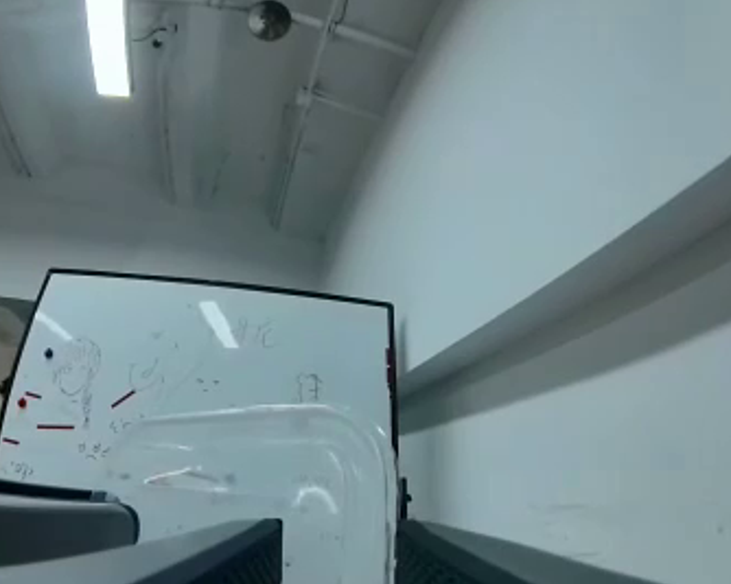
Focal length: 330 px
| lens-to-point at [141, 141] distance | 7.4 ft. |
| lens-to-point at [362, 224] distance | 6.2 ft. |
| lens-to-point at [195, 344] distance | 2.8 ft. |
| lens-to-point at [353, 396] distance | 3.0 ft. |
